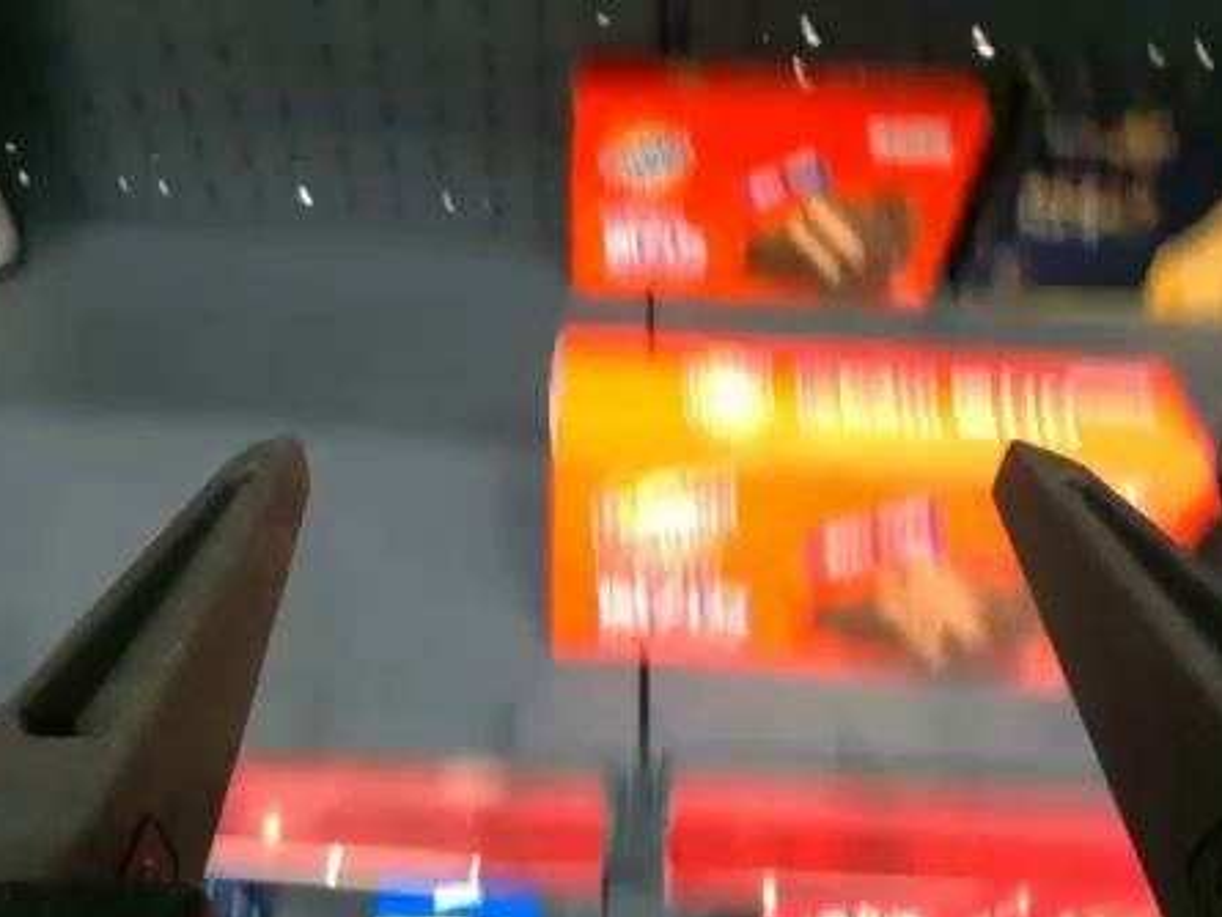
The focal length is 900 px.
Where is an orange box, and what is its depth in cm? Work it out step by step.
Pixel: (773, 177)
Edges: (571, 175), (966, 187)
Span in the image = √((966 - 571)² + (187 - 175)²) = 395 px
Actual span ≈ 18.2 cm
Depth = focal length · actual span / span in the image = 900 · 18.2 / 395 = 41.5 cm
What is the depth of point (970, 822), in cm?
27.5
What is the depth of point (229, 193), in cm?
46.8
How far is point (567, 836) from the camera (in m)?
0.293
